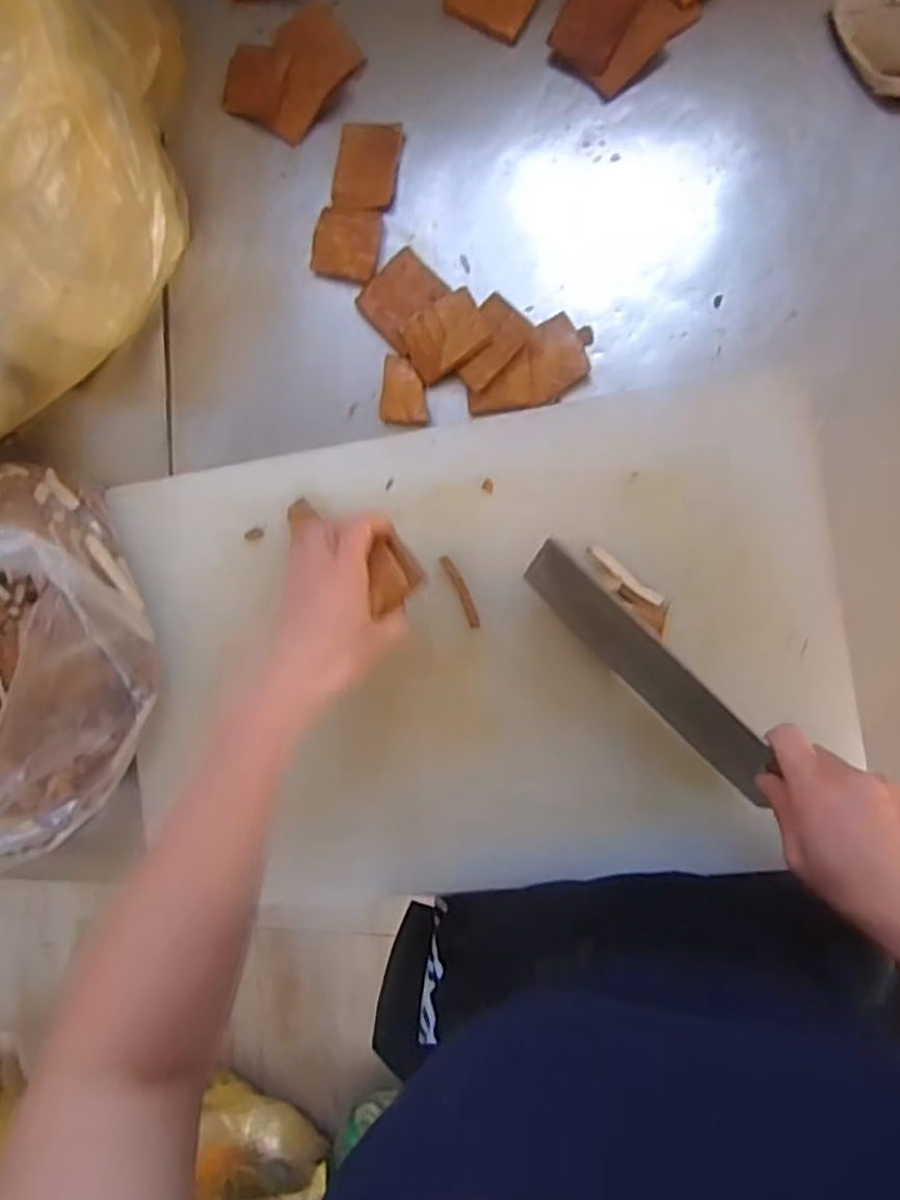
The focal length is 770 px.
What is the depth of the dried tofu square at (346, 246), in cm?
59.8
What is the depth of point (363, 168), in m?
0.590
